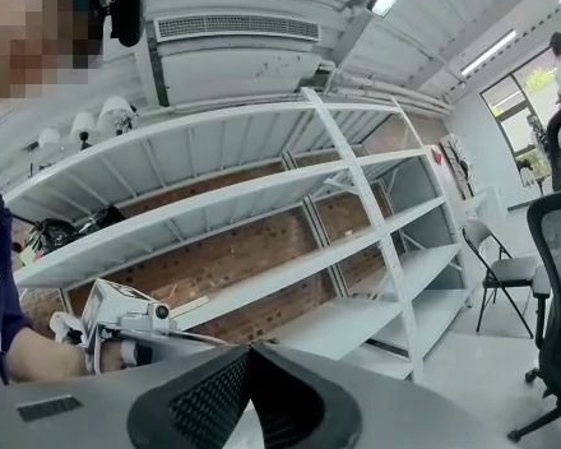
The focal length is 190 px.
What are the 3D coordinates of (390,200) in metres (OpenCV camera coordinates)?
(1.114, -0.253, 1.870)

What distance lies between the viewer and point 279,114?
1044 mm

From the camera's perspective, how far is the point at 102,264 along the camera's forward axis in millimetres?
802

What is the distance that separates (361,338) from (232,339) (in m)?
0.838

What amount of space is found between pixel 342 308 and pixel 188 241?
3.608ft

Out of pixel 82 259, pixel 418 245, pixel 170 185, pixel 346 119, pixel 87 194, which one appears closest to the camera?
pixel 82 259

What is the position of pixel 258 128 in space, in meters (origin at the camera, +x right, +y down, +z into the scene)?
(-0.120, -0.572, 1.094)

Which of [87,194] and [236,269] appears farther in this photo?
[236,269]

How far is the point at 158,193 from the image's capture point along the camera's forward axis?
1.171m

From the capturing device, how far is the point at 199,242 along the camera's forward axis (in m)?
1.237

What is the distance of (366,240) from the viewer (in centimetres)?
93.2

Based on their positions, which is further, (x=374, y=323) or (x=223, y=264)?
(x=223, y=264)

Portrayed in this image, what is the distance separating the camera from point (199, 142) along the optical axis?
0.961 m

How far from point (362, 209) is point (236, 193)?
149.7cm

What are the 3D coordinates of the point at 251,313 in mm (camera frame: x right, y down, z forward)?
(-191, 620, 1249)

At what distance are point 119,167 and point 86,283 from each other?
872mm

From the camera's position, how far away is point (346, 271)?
159.8cm

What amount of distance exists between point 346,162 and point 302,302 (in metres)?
1.008

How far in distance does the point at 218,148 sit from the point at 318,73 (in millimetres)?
1326

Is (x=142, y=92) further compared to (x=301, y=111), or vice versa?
(x=142, y=92)

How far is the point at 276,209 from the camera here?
1.416 m

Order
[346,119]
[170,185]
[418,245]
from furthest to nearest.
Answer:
1. [418,245]
2. [346,119]
3. [170,185]

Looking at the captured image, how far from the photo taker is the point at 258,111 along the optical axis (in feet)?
3.035
